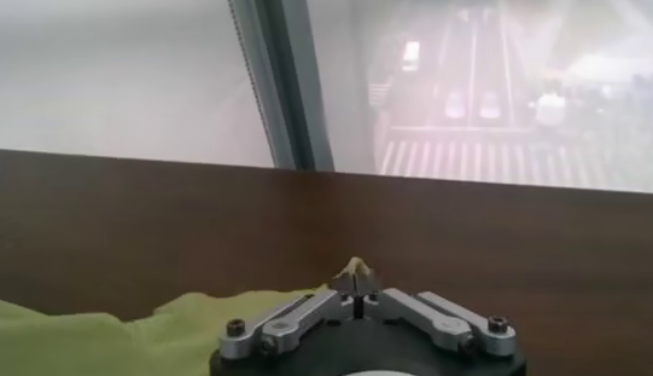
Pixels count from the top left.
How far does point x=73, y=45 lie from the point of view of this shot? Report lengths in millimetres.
652mm
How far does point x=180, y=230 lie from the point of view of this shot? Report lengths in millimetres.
446mm
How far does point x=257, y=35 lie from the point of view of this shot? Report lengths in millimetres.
562mm
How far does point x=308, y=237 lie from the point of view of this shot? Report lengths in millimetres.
407mm
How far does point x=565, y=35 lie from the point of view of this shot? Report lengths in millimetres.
459mm
